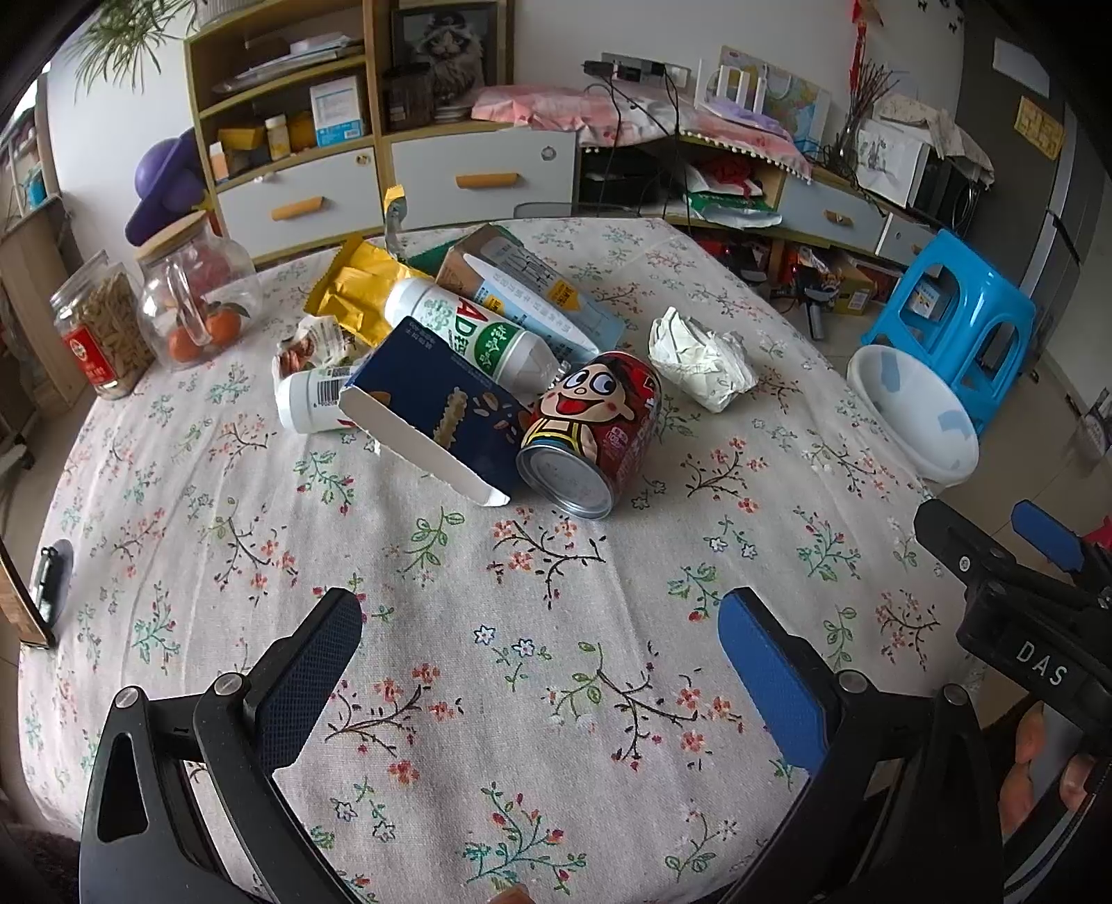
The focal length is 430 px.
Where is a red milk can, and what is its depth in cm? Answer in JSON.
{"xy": [591, 432], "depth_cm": 18.9}
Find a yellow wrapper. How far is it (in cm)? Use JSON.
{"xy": [362, 293], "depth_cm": 26.7}
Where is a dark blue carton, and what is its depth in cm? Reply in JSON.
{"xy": [438, 418], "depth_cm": 18.9}
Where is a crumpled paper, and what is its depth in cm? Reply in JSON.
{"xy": [702, 359], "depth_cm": 24.5}
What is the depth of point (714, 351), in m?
0.239
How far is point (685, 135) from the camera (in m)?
0.681
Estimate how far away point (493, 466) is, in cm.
20.2
